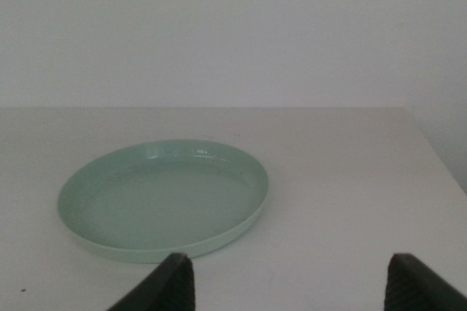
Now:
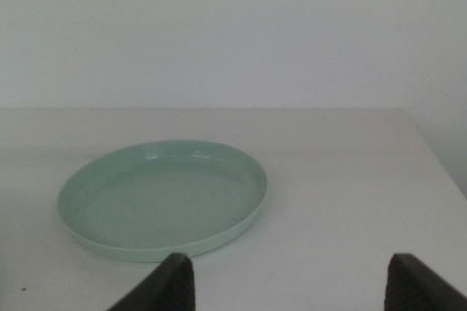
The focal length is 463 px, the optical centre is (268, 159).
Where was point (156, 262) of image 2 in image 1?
[156, 263]
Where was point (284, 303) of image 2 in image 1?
[285, 304]
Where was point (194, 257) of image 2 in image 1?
[194, 258]
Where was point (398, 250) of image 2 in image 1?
[399, 250]
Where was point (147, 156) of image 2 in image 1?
[148, 155]
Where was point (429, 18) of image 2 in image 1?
[431, 17]
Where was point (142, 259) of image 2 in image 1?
[143, 260]
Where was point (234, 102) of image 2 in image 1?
[234, 102]
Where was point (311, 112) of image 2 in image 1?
[313, 111]
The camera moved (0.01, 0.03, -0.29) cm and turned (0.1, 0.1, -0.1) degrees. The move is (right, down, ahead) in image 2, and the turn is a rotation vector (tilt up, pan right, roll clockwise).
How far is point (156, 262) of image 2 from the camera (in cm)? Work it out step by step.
In image 1: (156, 263)
Lens distortion: small
With the camera's turn undone = (156, 263) rotated by (-0.1, -0.1, 0.1) degrees = (155, 264)
Parallax in y = 264 − 262 = 2 px, too small to triangulate
Depth ≈ 36.4 cm
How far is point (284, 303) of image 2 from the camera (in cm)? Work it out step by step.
In image 1: (285, 304)
Lens distortion: small
With the camera's turn undone = (285, 304) rotated by (-0.1, -0.1, 0.1) degrees = (284, 305)
Parallax in y = 305 − 303 = 2 px, too small to triangulate
Depth ≈ 33.1 cm
